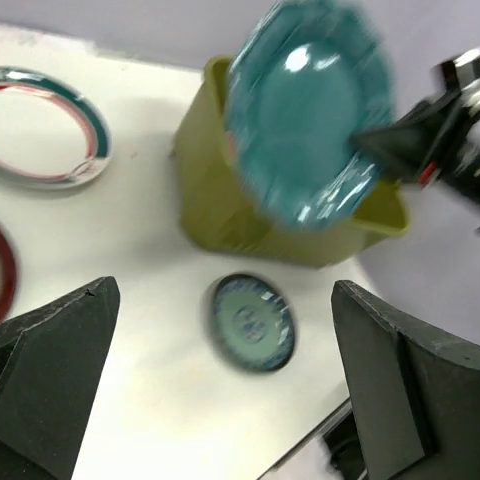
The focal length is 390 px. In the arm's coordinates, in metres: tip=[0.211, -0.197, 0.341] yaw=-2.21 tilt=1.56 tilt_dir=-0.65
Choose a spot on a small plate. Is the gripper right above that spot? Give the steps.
Small plate: pixel (251, 322)
Spot straight below the gripper: (39, 440)
Error right in the image ~ 0.234 m
Error up in the image ~ 0.184 m
Image right, in the arm's axes = (cos(yaw), sin(yaw)) = (cos(-2.21), sin(-2.21)) = (-0.597, -0.803)
Image up, in the arm's axes = (-sin(yaw), cos(yaw)) = (0.803, -0.597)
Move = error right * image right + error up * image up = 0.234 * (-0.597, -0.803) + 0.184 * (0.803, -0.597) = (0.008, -0.298) m
Goal = tip + move = (0.211, -0.197) + (0.008, -0.298) = (0.219, -0.495) m
Length of the move = sqrt(0.008**2 + (-0.298)**2) = 0.298 m
Lined up (within 0.02 m)? 0.298 >= 0.02, so no
